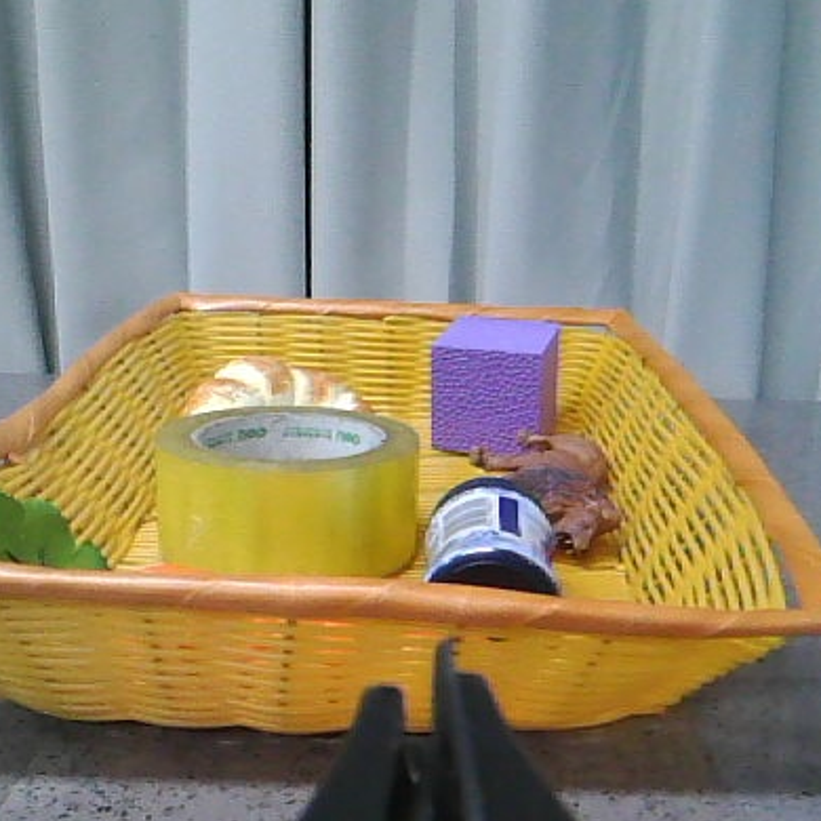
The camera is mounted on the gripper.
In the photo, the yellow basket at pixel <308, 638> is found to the left of the gripper.
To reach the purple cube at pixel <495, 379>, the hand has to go right.
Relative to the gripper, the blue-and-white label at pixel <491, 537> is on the right.
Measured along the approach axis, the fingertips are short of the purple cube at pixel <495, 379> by seventeen inches.
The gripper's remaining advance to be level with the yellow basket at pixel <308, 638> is six inches.
